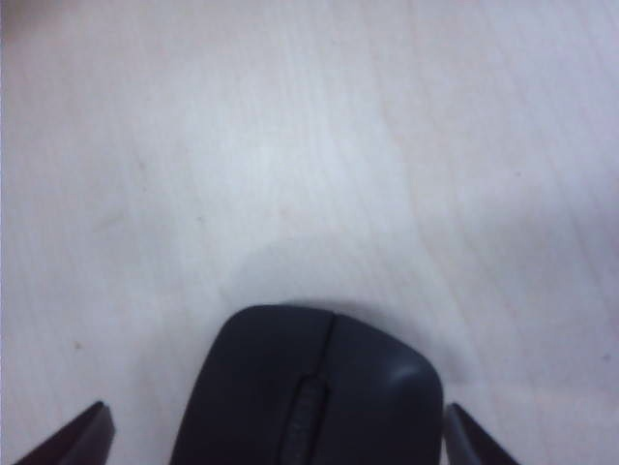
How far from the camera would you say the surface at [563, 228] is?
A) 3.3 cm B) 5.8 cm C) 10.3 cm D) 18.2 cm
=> C)
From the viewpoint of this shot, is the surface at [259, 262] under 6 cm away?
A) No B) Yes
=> A)
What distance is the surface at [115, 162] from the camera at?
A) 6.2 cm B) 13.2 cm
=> B)
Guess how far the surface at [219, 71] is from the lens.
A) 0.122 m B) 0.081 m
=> A)
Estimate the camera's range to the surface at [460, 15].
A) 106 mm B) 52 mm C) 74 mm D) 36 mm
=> A)
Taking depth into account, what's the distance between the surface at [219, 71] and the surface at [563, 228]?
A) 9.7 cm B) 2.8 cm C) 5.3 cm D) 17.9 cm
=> A)
